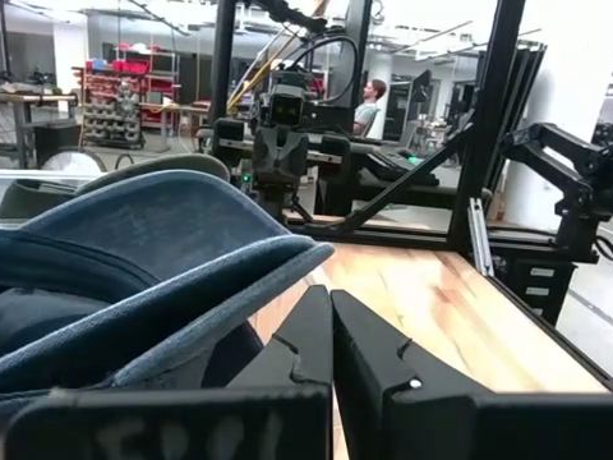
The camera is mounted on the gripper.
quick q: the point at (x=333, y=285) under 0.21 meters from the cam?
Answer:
No
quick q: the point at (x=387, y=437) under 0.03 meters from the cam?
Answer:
No
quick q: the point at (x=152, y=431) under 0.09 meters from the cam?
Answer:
Yes
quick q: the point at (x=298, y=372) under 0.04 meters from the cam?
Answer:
No
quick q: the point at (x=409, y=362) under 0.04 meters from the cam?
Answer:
No
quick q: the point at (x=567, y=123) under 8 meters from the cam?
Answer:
Yes
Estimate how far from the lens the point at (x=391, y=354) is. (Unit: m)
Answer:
0.07
